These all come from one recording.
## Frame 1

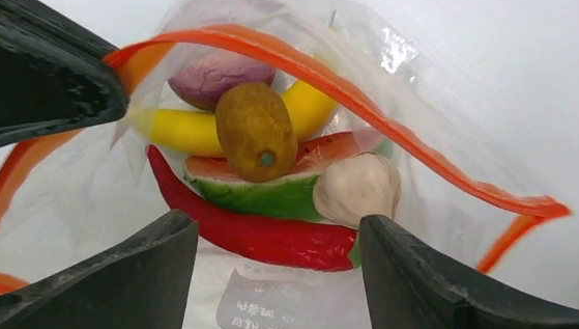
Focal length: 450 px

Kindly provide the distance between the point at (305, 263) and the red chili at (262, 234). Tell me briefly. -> Around 1.2in.
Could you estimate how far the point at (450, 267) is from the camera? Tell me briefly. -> It's about 3.7in away.
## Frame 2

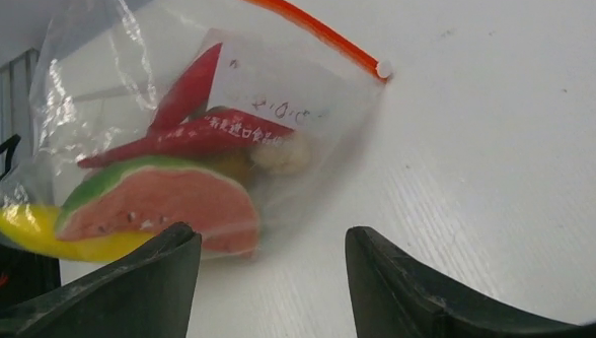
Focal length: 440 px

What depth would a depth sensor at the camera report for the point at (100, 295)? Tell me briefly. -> 3.1in from the camera.
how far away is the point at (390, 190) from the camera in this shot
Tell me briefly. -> Looks like 13.5in.
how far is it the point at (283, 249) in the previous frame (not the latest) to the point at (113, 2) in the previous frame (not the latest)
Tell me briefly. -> Approximately 10.3in.
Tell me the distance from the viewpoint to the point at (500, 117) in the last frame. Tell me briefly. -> Maybe 13.3in.
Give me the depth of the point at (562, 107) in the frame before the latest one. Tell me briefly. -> It's roughly 12.2in from the lens.
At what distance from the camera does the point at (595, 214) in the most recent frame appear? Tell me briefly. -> 11.4in or so.
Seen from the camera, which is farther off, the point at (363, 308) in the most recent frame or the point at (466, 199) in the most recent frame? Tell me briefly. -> The point at (466, 199) in the most recent frame is the farther one.
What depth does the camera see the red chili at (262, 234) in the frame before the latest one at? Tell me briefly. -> It's roughly 10.2in from the lens.
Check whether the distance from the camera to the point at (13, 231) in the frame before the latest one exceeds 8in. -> yes
